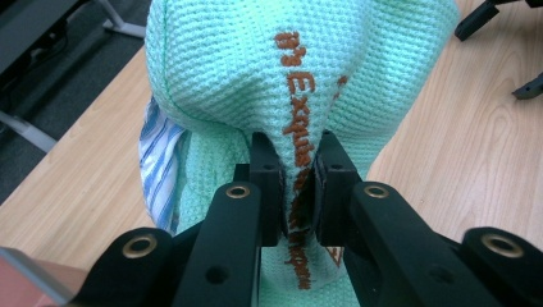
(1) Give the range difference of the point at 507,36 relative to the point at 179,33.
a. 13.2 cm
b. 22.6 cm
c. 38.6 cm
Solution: b
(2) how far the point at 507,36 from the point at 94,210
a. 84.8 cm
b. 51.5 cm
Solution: b
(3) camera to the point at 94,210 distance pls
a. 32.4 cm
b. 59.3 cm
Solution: a
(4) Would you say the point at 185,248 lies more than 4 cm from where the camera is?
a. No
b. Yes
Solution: b
